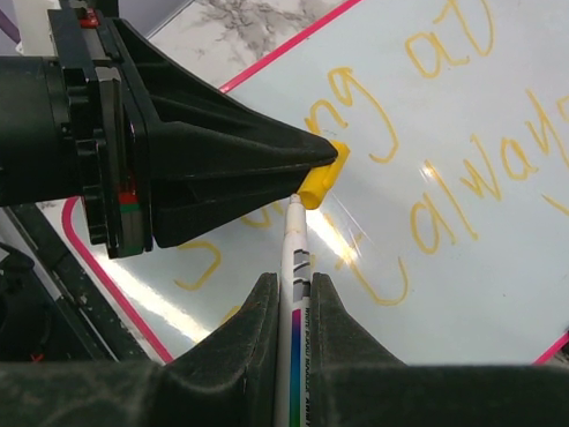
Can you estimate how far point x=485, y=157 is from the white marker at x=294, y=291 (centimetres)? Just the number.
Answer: 25.0
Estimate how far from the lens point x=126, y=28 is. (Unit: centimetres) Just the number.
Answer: 21.2
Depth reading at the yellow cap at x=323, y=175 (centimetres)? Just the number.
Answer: 19.9
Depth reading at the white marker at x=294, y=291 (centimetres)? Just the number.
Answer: 13.2
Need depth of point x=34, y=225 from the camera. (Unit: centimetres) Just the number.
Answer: 57.0
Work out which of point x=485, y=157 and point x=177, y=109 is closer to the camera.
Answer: point x=177, y=109
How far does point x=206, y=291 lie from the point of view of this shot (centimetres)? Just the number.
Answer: 30.6
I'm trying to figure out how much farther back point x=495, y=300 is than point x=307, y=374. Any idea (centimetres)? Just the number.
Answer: 21.2
